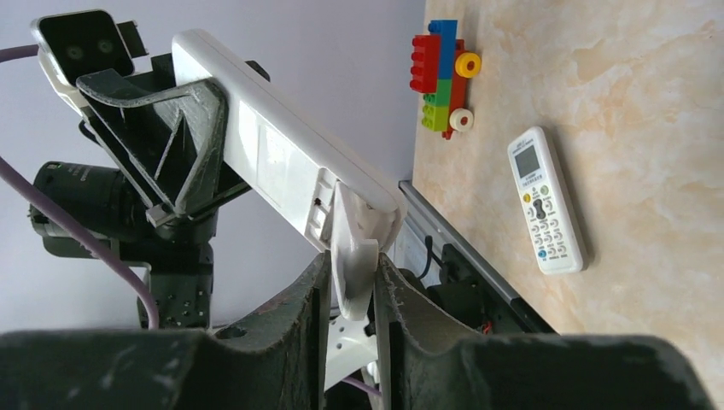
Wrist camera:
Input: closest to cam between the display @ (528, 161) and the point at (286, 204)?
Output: The point at (286, 204)
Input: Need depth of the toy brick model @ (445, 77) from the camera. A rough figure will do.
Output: 437 mm
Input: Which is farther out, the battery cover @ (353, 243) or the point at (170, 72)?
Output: The point at (170, 72)
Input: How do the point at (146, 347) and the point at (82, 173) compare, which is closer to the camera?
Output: The point at (146, 347)
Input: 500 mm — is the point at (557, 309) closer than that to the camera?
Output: Yes
